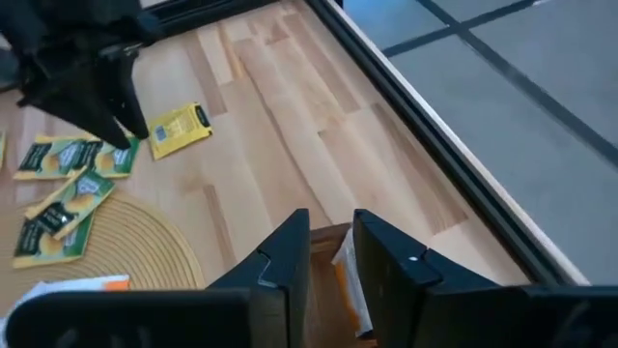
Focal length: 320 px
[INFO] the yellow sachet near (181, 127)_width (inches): 3
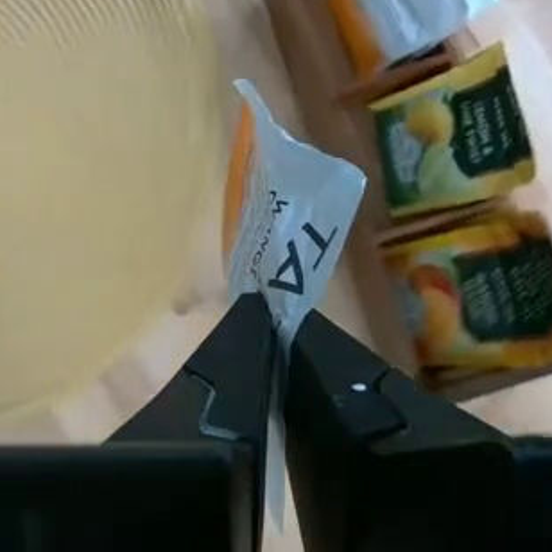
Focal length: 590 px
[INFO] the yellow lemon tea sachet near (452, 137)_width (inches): 3
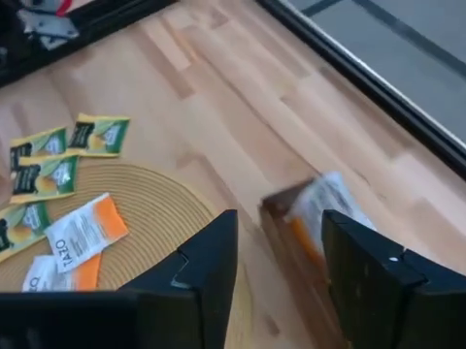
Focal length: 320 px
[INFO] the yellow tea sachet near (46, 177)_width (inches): 3
